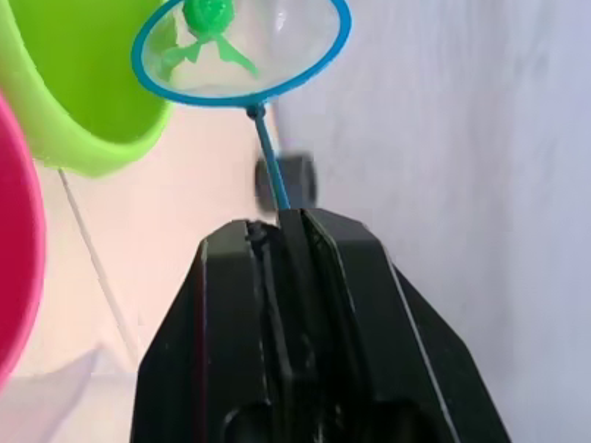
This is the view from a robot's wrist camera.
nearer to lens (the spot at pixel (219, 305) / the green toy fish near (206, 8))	The spot at pixel (219, 305)
